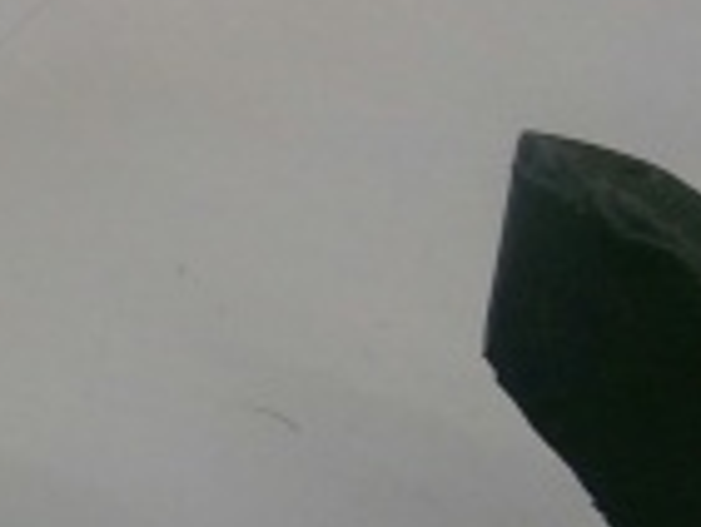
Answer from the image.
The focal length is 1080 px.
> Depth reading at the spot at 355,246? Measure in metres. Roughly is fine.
0.21 meters
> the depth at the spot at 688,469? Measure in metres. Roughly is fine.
0.08 meters
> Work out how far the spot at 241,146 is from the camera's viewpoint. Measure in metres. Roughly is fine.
0.23 meters
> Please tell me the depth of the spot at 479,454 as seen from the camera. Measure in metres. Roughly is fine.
0.18 meters
